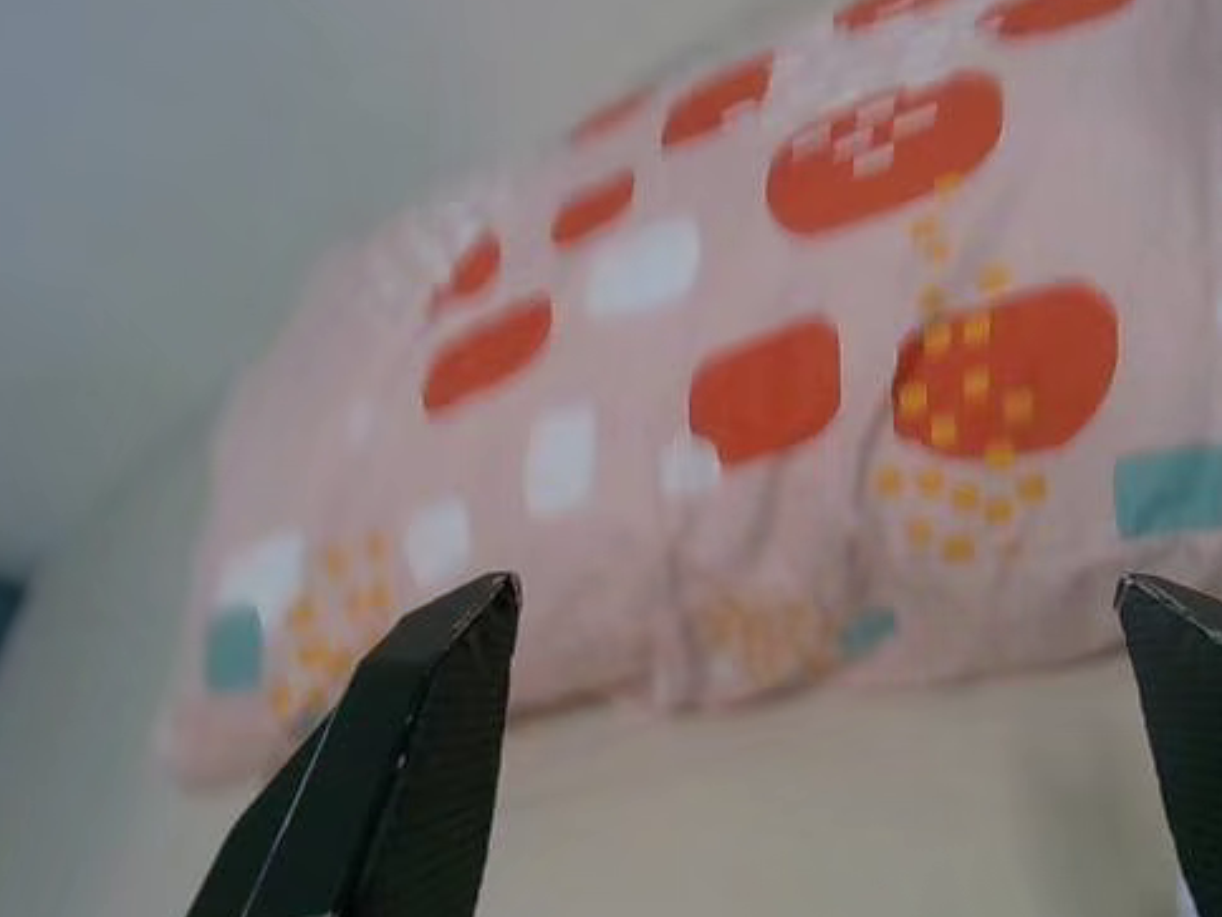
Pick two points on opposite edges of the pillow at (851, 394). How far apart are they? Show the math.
True size ≈ 29.3 cm
Edges: (793, 32), (898, 680)
Size in pixels = √((898 - 793)² + (680 - 32)²) = 656 px
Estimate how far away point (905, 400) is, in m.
0.340
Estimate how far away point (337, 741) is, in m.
0.076
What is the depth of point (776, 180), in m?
0.403
